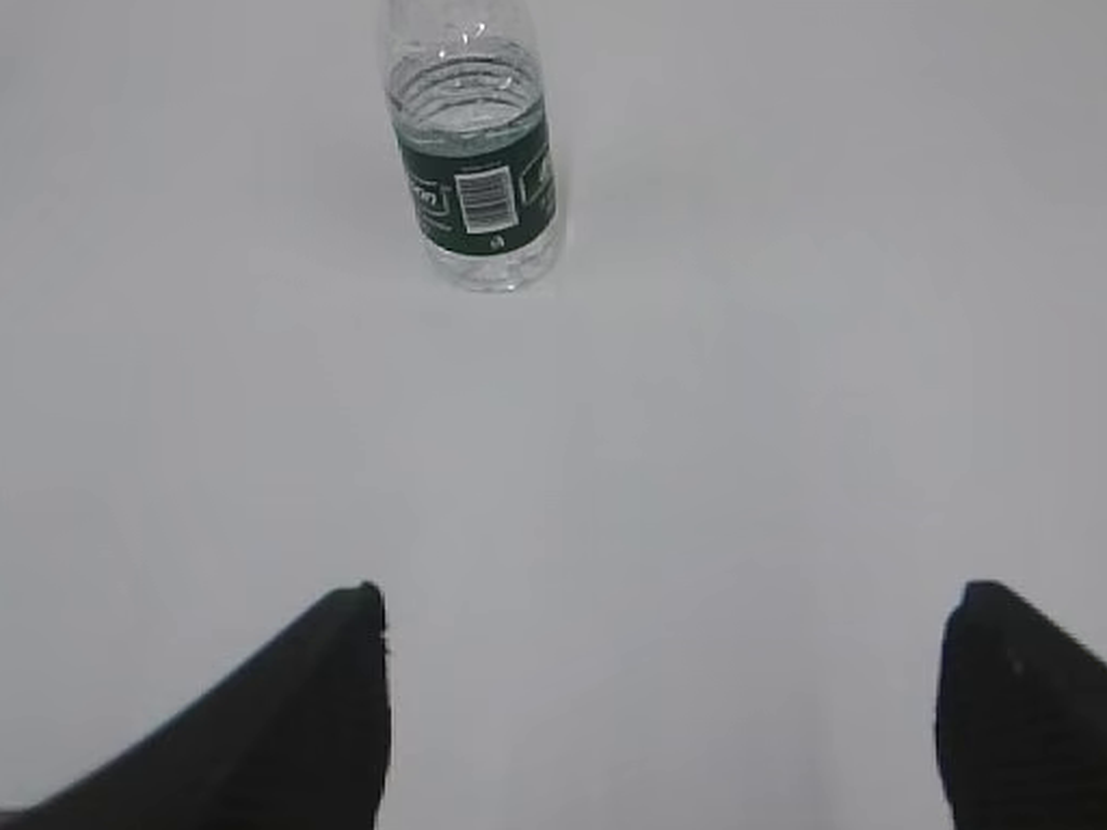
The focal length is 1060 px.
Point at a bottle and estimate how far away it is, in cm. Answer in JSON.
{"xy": [472, 124], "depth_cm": 38.3}
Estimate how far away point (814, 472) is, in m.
0.397
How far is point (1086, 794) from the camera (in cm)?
8.4
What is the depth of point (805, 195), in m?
0.490
